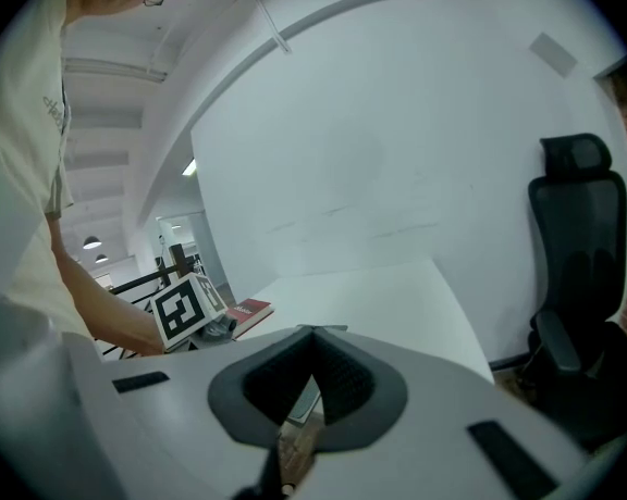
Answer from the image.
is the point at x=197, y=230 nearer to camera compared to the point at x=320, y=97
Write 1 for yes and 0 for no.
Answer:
0
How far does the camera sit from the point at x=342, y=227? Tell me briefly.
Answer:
Looks like 28.0 inches.
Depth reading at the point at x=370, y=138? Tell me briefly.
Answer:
Close to 22.0 inches.
